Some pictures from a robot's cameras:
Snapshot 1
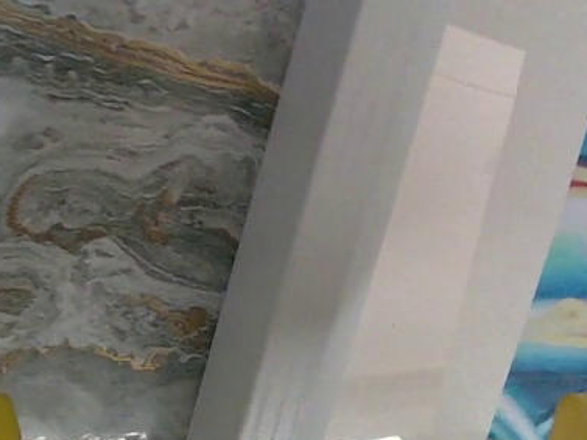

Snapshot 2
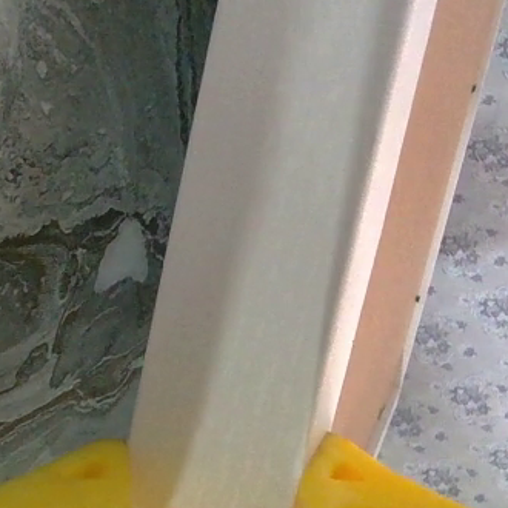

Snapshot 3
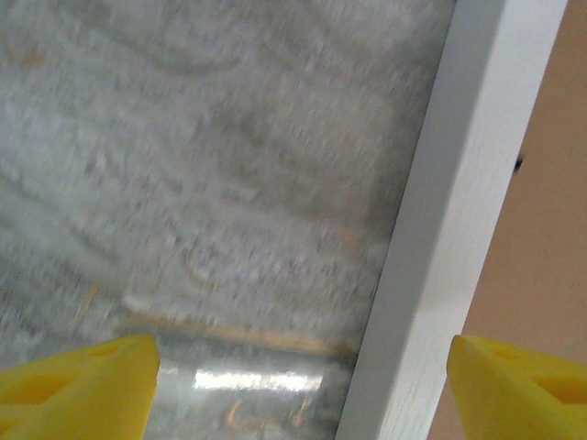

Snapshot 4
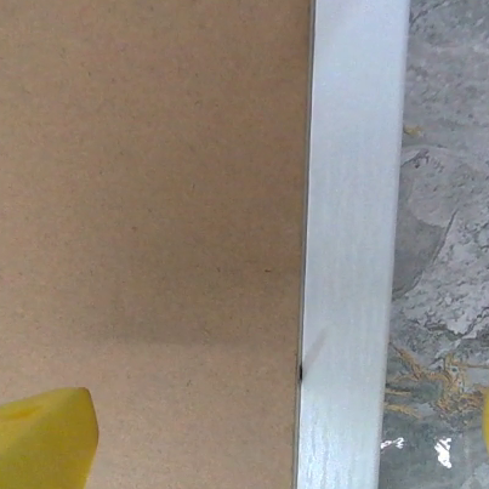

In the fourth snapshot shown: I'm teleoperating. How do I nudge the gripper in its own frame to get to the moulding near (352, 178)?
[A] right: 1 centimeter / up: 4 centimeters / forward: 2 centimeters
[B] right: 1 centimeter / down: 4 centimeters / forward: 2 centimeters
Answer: A
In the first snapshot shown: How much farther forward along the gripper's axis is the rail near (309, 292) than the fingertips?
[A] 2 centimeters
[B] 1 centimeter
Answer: A
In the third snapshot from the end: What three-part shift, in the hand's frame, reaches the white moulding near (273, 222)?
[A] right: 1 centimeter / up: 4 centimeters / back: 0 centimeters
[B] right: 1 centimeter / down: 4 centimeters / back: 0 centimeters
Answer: A
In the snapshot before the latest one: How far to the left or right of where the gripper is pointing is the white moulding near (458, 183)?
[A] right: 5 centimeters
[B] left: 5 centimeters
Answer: A
